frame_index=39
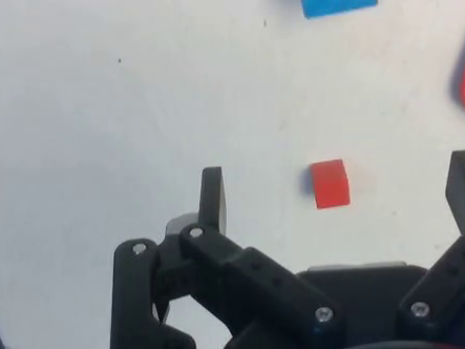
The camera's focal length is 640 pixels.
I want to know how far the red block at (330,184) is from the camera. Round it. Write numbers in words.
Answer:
Fifty-five centimetres.
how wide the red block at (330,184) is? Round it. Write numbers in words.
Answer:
Three centimetres.
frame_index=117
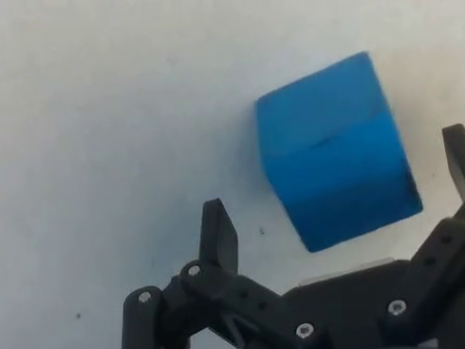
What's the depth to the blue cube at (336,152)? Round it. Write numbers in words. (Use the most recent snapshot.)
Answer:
Twenty-three centimetres.
